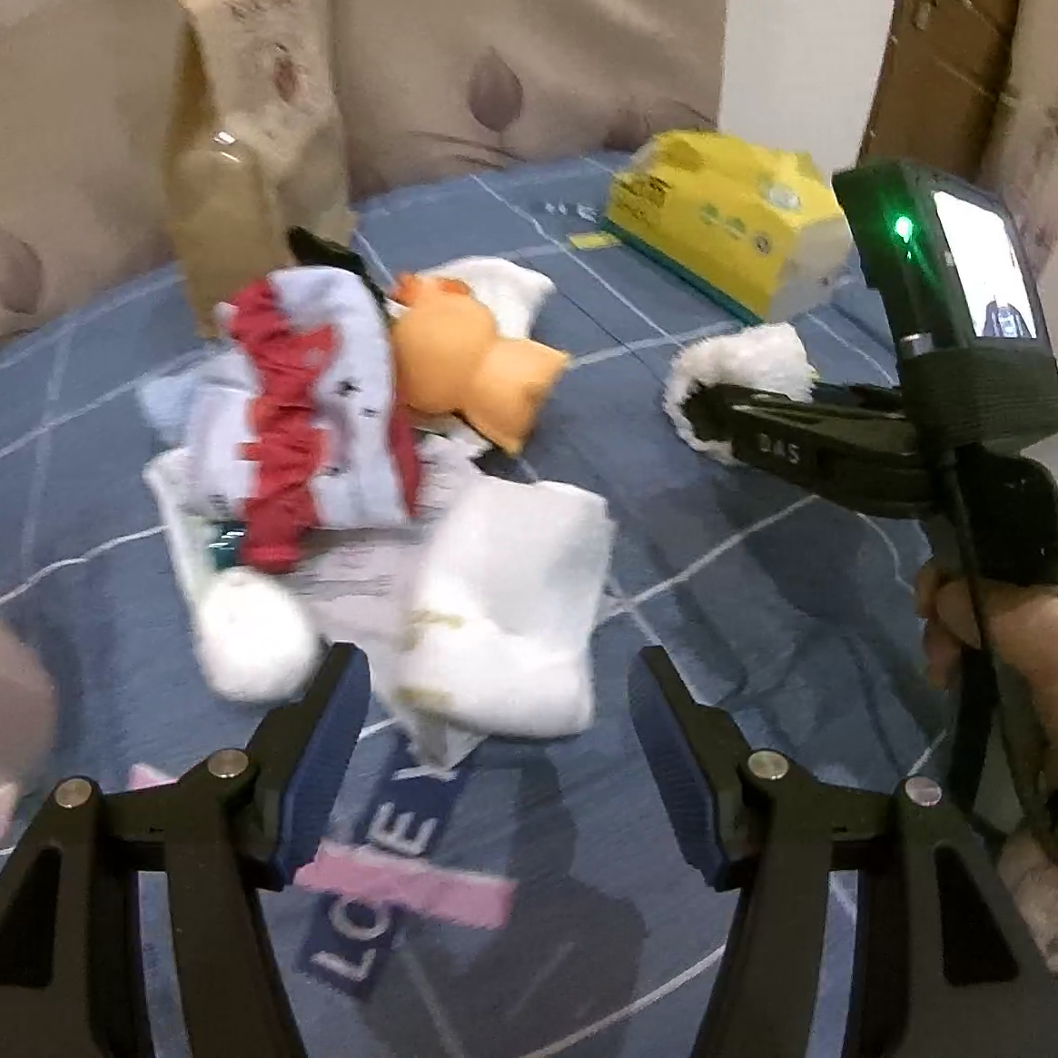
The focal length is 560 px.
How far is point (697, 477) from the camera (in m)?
0.238
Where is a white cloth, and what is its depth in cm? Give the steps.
Position in the image: (514, 572)
Opposite edges: (483, 735), (510, 482)
Size in pixels = sqrt((510 - 483)**2 + (735 - 482)**2) = 254 px
Real size ~ 7.5 cm
Distance from the camera = focal length * real size / size in pixels = 560 * 7.5 / 254 = 16.5 cm
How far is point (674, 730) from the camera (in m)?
0.086
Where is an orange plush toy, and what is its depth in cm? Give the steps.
Position in the image: (453, 362)
Opposite edges: (394, 322), (542, 402)
Size in pixels = sqrt((542 - 394)**2 + (402 - 322)**2) = 168 px
Real size ~ 6.6 cm
Distance from the camera = focal length * real size / size in pixels = 560 * 6.6 / 168 = 22.0 cm
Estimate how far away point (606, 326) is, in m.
0.308
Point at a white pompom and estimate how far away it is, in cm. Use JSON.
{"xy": [257, 646], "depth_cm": 16.2}
